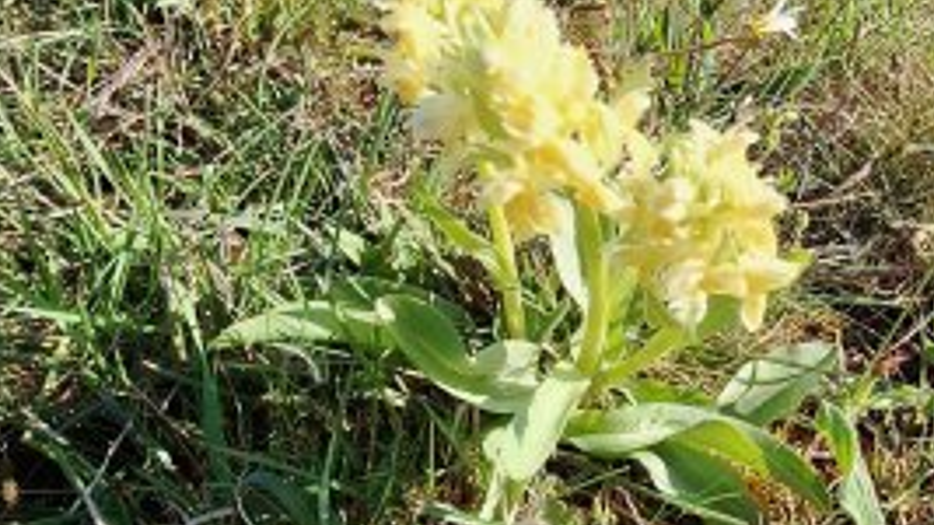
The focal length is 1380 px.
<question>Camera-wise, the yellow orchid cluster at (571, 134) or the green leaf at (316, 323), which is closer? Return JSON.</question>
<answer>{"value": "yellow orchid cluster"}</answer>
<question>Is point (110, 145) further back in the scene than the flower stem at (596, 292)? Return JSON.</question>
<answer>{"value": true}</answer>
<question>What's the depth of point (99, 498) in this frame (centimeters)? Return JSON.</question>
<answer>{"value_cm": 35.1}</answer>
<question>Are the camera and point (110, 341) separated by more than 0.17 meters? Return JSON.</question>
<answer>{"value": true}</answer>
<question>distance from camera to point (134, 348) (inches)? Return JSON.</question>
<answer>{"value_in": 14.9}</answer>
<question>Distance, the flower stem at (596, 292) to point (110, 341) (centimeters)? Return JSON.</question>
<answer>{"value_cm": 14.3}</answer>
